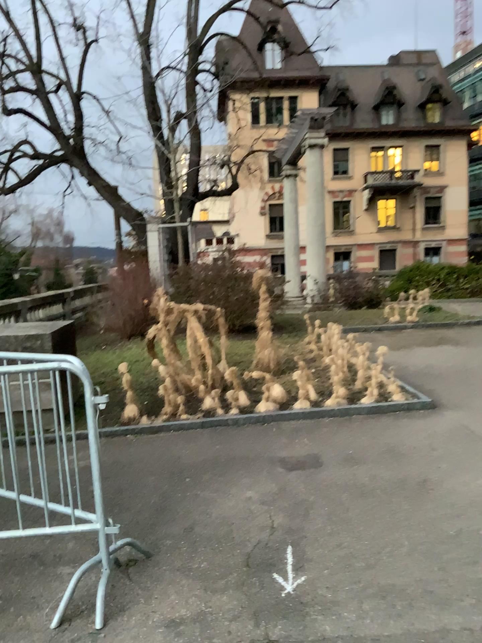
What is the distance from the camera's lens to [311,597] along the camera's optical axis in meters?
2.40

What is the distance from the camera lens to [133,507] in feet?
11.3

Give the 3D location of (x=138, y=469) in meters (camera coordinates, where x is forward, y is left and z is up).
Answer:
(4.10, 0.78, -1.19)

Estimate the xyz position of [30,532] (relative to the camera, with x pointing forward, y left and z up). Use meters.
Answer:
(2.50, 0.98, -1.02)

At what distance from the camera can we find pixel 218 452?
441 centimetres

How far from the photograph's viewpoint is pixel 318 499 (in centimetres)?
339

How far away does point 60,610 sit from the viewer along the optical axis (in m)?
2.41

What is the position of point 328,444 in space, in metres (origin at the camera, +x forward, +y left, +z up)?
(4.46, -0.74, -1.09)

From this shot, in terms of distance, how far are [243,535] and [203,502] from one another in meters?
0.52

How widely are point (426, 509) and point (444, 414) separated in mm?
2055

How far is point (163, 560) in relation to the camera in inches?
110

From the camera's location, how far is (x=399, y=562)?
103 inches

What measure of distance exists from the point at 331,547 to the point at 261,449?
1666mm

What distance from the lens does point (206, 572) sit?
2.66 meters

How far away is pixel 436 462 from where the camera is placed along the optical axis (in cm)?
383
